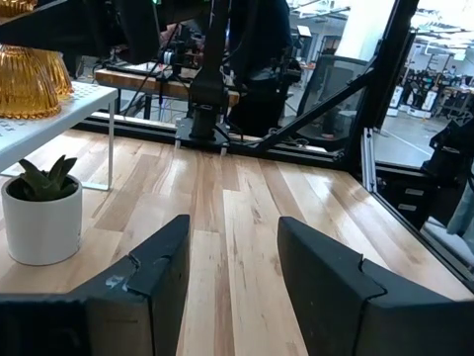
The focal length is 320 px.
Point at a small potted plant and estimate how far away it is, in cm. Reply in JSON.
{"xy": [40, 193], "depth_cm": 32.3}
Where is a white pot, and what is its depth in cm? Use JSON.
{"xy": [42, 222], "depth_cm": 31.6}
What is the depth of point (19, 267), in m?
0.323
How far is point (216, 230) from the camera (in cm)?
45.3
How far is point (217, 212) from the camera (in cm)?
50.9
